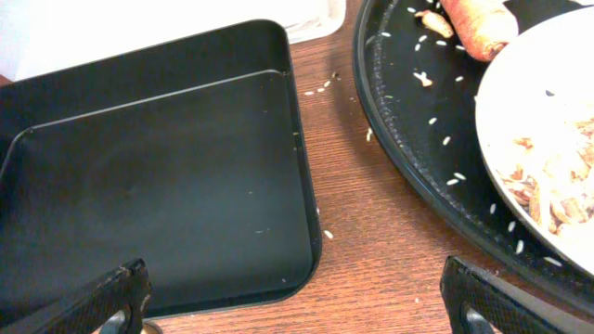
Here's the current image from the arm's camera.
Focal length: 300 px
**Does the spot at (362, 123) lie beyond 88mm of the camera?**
Yes.

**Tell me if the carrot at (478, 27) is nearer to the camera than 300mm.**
Yes.

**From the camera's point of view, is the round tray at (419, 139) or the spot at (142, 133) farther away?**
The spot at (142, 133).

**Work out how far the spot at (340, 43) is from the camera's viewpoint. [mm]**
Approximately 246mm.

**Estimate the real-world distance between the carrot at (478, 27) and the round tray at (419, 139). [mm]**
Approximately 82mm.

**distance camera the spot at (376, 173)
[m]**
Approximately 0.190m.

